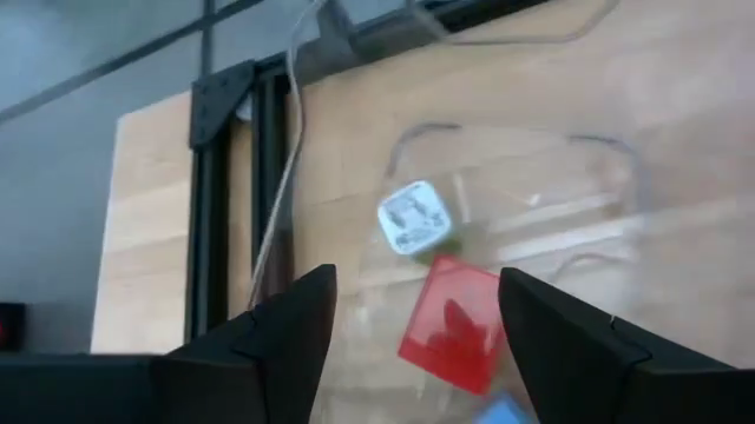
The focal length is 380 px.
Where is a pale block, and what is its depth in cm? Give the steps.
Location: (412, 220)
Edges: (399, 188), (430, 249)
Apparent size = sqrt((430 - 399)**2 + (249 - 188)**2) = 68 px
Physical size ~ 3.5 cm
Distance = focal length * physical size / apparent size = 380 * 3.5 / 68 = 19.6 cm
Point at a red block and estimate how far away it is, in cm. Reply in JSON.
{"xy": [455, 326], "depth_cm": 18.4}
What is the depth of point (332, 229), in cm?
25.5
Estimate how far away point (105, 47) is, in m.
2.034
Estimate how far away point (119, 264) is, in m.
0.318
